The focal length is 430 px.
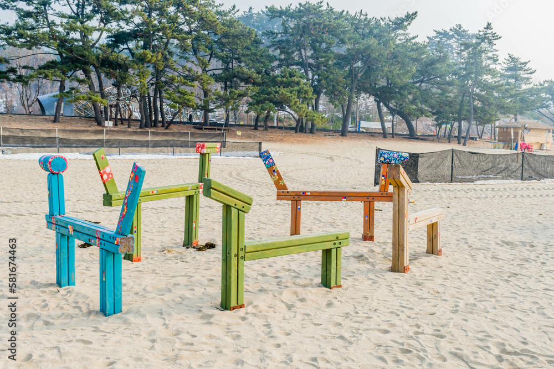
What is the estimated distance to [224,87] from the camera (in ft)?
145

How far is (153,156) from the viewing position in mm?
23953

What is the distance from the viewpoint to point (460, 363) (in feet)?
10.1

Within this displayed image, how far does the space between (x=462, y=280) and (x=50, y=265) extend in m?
4.82

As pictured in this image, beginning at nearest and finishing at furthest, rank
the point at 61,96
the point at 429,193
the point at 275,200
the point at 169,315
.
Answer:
the point at 169,315 < the point at 275,200 < the point at 429,193 < the point at 61,96

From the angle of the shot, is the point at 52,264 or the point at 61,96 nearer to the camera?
the point at 52,264

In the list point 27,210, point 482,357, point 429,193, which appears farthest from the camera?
point 429,193

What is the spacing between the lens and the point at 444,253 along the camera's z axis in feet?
20.4

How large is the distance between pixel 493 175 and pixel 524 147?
25.8 meters

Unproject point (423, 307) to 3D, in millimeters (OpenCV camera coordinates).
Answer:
(1398, 1174, 4148)

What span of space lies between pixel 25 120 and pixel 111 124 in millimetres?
9644

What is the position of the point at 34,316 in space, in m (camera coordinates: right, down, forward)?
(-2.05, 1.11, 3.67)

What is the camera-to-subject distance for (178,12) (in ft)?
127

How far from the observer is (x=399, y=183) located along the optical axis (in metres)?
5.04

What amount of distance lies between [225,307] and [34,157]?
2042cm

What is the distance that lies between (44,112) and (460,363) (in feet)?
169

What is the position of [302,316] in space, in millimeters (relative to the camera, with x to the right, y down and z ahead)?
(229, 1179, 3871)

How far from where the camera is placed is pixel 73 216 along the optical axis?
832 centimetres

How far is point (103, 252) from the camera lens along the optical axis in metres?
3.61

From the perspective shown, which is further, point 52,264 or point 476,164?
point 476,164

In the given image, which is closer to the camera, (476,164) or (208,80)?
(476,164)

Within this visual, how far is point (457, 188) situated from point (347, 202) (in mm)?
5726

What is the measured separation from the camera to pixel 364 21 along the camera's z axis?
51281 millimetres
